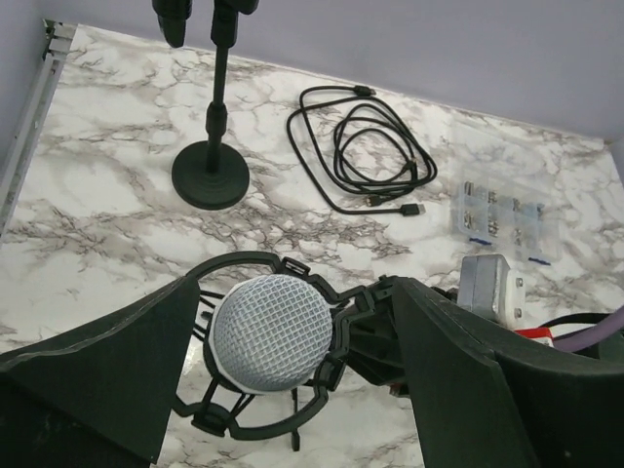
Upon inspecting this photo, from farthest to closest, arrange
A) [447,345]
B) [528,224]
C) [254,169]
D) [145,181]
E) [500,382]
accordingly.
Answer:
[528,224], [254,169], [145,181], [447,345], [500,382]

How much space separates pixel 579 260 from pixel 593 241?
0.226 feet

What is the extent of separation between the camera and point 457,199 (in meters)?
0.67

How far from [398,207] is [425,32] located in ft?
0.96

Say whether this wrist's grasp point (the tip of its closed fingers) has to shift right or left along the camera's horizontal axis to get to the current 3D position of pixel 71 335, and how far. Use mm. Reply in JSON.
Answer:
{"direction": "left", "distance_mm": 50}

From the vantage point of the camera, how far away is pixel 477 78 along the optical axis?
71.9 cm

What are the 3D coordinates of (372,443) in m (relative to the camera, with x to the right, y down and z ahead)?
(0.074, 0.261, 0.483)

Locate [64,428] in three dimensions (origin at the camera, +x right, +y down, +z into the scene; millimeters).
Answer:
(-45, 34, 68)

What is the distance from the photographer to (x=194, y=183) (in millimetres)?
530

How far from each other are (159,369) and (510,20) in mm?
731

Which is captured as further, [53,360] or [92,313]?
[92,313]

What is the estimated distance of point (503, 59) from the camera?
0.68 m

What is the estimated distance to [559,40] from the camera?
25.39 inches

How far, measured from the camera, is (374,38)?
0.64 metres

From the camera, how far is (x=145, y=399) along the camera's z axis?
101 millimetres

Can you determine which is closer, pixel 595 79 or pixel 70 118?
pixel 70 118

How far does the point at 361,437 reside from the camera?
48.2 centimetres

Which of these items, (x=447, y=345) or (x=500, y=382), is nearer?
(x=500, y=382)

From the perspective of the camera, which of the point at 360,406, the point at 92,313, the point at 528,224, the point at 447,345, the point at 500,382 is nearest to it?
the point at 500,382

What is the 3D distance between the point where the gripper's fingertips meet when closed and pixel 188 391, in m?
0.37

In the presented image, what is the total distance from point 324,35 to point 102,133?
381 mm

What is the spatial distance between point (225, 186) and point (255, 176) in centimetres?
5.8

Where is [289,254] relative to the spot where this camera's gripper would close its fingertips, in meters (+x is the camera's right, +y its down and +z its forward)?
(-0.031, 0.005, 0.406)

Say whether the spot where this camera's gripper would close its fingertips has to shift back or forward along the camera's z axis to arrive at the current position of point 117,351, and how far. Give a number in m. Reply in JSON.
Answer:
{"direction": "back", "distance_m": 0.062}

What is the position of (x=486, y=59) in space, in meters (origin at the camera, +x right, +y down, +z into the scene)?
(0.309, -0.322, 0.681)

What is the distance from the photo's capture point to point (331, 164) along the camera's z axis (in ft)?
2.06

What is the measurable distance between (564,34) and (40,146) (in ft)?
2.71
